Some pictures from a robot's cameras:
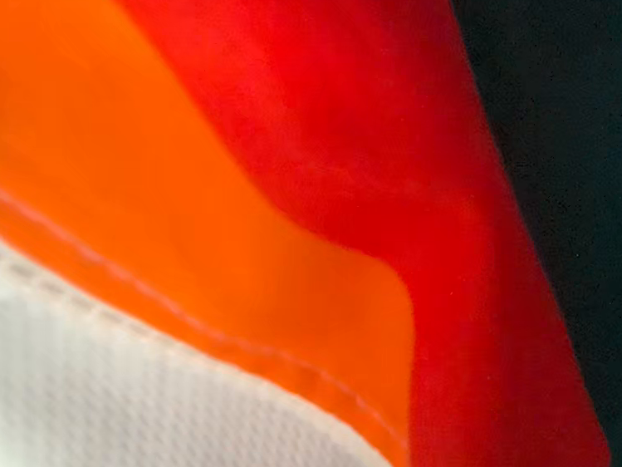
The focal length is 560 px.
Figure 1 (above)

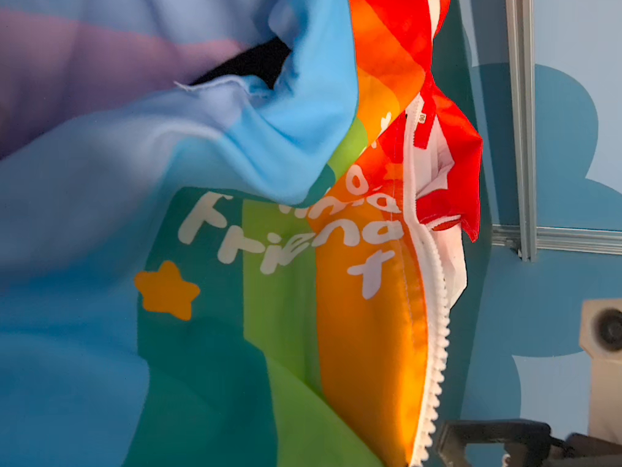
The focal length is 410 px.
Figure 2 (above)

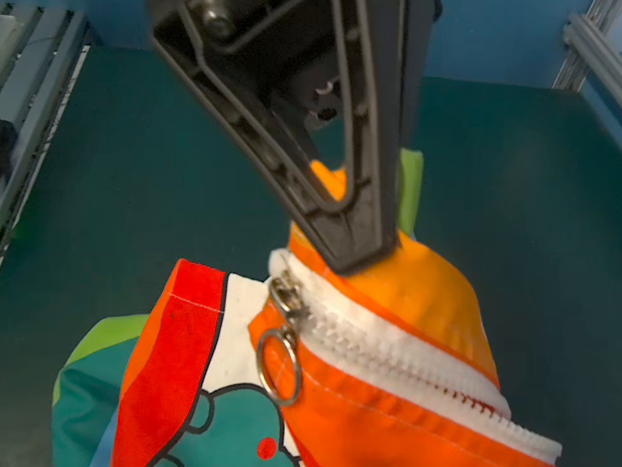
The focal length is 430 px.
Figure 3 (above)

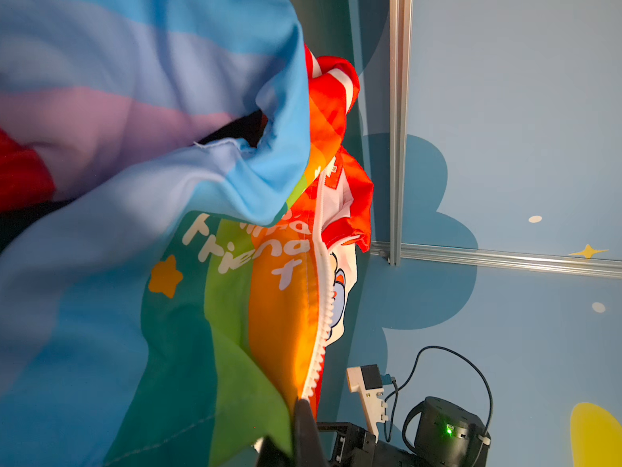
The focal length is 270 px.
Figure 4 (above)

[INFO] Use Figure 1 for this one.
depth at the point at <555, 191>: 7.0 centimeters
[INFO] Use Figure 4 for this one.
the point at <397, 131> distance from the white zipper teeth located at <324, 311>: 52.0 centimeters
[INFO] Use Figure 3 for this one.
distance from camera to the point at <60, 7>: 64.8 centimeters
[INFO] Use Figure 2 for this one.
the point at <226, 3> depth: 14.7 centimeters
